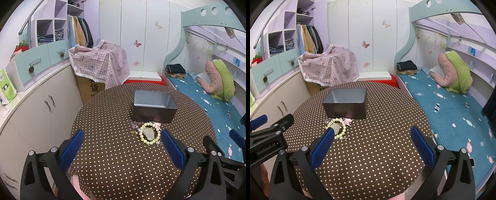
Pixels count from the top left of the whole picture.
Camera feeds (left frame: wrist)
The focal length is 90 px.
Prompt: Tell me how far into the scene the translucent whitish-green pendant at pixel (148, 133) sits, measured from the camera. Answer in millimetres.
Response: 266 millimetres or so.

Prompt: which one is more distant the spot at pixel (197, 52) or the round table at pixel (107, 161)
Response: It's the spot at pixel (197, 52).

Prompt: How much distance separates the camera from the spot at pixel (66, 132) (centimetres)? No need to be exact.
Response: The camera is 88 centimetres from the spot at pixel (66, 132).

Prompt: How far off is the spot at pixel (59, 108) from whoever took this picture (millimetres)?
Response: Somewhere near 772 millimetres.

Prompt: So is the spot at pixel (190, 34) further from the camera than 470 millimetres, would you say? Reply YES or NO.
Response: YES

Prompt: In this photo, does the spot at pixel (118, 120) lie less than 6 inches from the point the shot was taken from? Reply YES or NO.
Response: NO

